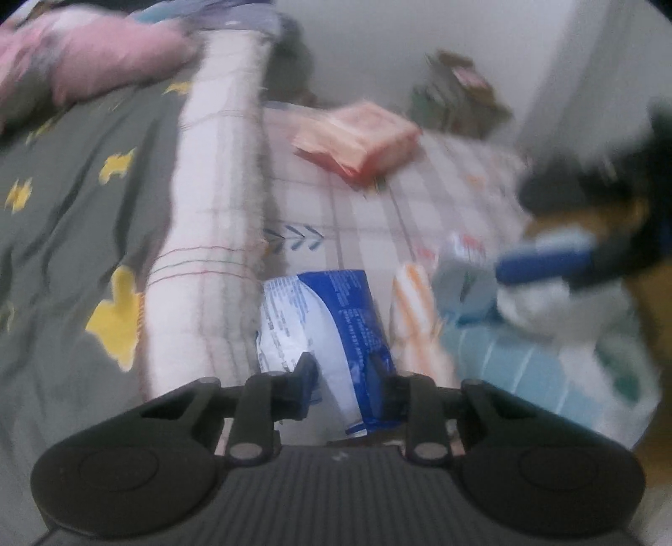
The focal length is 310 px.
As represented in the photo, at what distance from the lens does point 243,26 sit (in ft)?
2.83

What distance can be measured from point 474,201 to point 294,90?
1.64m

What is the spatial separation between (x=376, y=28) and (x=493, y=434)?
195.5 cm

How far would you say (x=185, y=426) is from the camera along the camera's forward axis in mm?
64

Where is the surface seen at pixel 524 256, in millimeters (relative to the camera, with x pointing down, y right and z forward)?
(-16, 103, 153)

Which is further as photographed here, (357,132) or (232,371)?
(357,132)

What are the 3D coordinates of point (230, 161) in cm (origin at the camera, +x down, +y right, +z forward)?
(-11.6, -10.3, 26.7)

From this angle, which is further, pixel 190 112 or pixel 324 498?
pixel 190 112

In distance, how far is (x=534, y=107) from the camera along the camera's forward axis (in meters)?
1.22

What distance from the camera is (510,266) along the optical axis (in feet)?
0.51

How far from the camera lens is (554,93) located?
3.729 feet

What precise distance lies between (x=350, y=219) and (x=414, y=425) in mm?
298

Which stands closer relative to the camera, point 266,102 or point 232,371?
point 232,371

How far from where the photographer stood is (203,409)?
0.248 feet

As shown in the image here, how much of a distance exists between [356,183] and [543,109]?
62.92 inches

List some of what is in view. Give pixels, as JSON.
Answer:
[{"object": "blue-and-white pack", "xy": [324, 319]}]

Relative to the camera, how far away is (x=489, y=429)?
6.4 cm

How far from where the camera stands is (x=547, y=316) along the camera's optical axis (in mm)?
203
